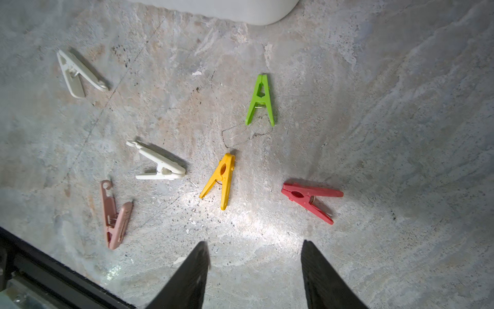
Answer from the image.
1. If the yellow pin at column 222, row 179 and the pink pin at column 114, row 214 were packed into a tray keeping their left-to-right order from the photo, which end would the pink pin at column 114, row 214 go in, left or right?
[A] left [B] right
A
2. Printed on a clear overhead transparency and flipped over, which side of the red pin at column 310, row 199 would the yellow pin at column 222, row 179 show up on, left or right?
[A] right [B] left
A
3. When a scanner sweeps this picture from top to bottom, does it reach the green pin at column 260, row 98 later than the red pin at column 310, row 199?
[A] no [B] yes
A
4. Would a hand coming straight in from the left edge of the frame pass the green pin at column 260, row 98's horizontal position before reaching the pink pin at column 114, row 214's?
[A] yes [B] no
B
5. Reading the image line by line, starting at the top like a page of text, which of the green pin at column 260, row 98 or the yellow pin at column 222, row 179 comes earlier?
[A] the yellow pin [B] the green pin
B
